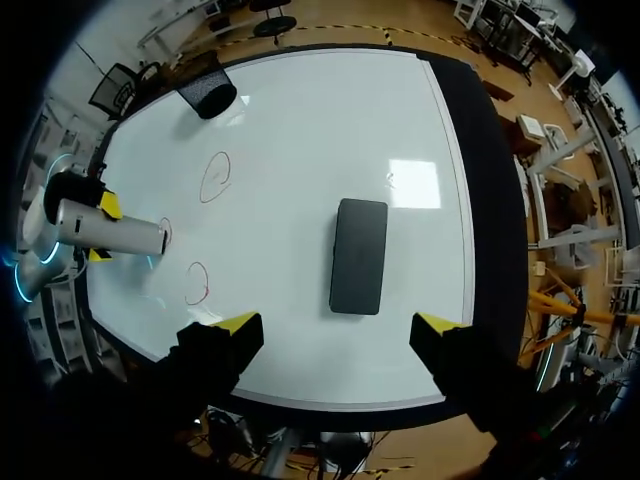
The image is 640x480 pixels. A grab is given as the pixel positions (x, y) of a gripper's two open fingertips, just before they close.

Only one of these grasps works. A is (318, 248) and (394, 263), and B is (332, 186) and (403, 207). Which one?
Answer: A

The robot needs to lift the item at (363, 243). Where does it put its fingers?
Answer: [[324, 254], [390, 259]]

